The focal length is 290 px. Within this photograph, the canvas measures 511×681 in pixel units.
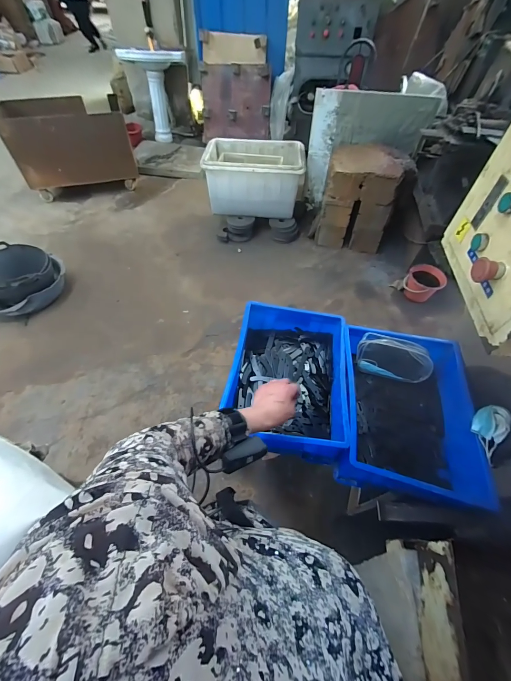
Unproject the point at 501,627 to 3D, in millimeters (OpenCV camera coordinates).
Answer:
(438, 510, 519)

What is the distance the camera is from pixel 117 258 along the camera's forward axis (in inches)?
86.41

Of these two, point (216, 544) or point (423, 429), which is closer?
point (216, 544)

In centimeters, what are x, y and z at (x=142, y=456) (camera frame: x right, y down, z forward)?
(-11.0, 11.4, 28.6)

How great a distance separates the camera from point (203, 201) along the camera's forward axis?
2664 mm

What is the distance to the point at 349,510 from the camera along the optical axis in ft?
3.584

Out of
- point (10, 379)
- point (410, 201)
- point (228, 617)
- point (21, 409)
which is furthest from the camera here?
point (410, 201)

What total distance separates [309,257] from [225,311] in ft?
2.783

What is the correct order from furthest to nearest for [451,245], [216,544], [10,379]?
[10,379] → [451,245] → [216,544]

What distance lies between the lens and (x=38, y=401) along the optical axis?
151.9 cm

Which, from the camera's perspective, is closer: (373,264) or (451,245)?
(451,245)

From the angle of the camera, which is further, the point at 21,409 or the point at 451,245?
the point at 21,409

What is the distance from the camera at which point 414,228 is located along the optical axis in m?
2.091

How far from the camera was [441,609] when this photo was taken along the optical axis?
463 millimetres

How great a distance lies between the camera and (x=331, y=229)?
7.279 feet

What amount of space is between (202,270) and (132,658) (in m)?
2.071

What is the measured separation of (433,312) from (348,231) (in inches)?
33.14

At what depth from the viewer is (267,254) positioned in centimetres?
227.6

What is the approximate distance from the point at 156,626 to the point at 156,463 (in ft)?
0.562

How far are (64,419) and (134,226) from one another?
5.386 feet

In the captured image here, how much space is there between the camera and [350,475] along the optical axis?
2.300 ft

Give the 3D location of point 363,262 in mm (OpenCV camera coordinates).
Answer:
(838, -605, 2270)

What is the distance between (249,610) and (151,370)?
163.1cm
